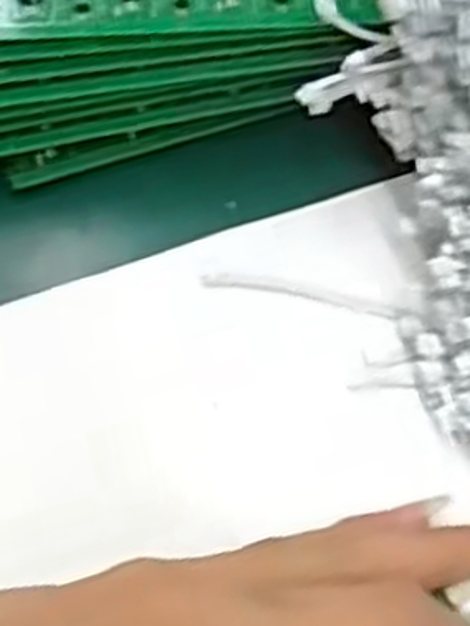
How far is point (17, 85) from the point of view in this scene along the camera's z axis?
1.128 feet

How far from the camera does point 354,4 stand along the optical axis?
1.108 ft

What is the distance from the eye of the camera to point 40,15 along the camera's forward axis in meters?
0.34

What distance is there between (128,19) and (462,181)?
115mm

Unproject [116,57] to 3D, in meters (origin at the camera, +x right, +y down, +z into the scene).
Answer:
(-0.037, -0.079, 0.342)

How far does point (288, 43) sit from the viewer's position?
34.1 centimetres

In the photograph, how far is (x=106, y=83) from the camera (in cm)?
34.7

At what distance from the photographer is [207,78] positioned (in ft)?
1.15

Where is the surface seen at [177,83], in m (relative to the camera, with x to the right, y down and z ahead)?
(-0.018, -0.072, 0.350)

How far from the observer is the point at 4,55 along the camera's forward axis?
0.34 m

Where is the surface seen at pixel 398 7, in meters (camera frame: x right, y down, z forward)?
(0.045, -0.083, 0.300)

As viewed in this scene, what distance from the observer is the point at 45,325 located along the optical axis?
0.34m

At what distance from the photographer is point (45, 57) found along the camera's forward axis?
34.0cm
